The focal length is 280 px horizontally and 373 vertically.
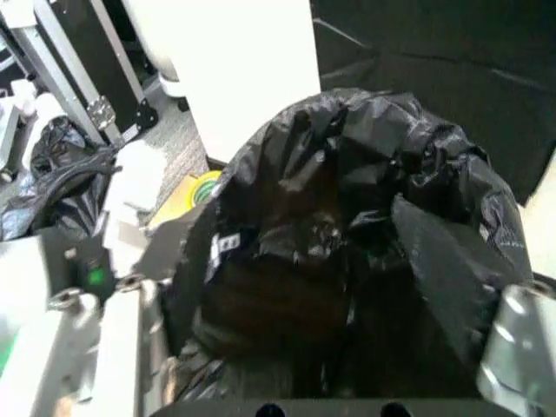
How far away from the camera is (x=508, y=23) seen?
295 mm

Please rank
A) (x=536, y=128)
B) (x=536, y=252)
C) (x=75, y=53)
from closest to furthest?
(x=536, y=128) → (x=536, y=252) → (x=75, y=53)

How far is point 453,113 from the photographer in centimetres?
37.3

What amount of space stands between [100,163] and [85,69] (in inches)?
13.62

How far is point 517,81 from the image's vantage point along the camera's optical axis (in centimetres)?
31.4

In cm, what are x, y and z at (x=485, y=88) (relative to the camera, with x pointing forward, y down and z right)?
(33.6, -10.8, 25.1)

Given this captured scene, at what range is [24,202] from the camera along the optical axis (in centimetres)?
73.2

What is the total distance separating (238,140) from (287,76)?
0.843ft

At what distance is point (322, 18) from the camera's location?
15.45 inches

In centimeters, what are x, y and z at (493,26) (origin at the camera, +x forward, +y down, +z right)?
(30.3, -14.7, 23.6)

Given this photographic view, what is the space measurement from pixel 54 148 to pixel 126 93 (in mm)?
313

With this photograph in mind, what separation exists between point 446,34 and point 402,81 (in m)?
0.068

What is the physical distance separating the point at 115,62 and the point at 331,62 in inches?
38.25

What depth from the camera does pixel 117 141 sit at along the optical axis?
1.129 meters

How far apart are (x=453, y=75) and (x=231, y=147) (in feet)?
1.886

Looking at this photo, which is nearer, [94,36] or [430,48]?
[430,48]

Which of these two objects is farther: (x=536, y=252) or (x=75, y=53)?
(x=75, y=53)

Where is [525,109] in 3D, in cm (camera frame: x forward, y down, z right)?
(32.2, -8.5, 28.7)

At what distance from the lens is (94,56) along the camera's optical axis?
3.293ft

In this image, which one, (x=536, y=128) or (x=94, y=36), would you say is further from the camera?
(x=94, y=36)

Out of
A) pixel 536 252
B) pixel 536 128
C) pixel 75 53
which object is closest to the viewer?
pixel 536 128

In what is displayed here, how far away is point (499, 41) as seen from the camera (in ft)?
1.005

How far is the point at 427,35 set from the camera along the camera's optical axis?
13.54 inches
